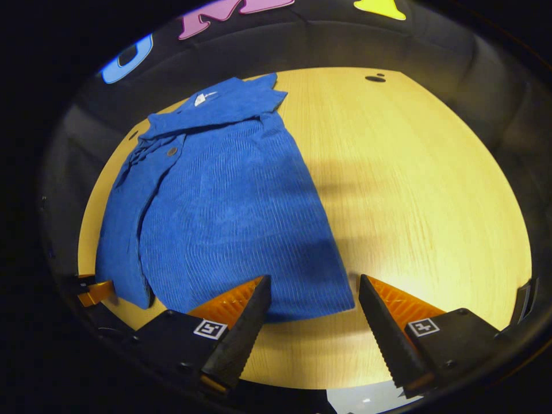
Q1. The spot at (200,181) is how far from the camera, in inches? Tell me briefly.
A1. Looks like 8.4 in.

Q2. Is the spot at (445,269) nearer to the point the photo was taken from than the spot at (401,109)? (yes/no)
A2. Yes

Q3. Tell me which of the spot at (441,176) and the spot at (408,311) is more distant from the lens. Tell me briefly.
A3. That's the spot at (441,176).

